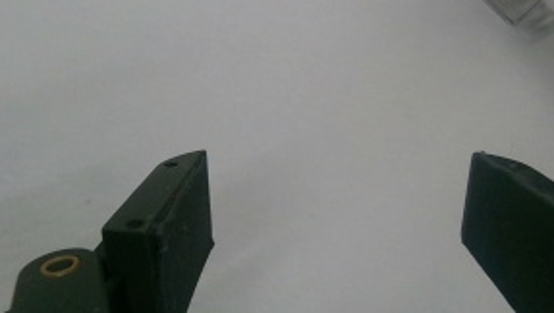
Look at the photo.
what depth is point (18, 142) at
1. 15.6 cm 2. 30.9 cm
1. 15.6 cm
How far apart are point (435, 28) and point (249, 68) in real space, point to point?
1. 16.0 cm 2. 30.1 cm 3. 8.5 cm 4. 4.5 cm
1. 16.0 cm
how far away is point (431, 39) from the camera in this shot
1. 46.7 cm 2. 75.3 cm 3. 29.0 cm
3. 29.0 cm
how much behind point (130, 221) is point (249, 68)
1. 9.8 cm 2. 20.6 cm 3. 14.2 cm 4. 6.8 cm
3. 14.2 cm
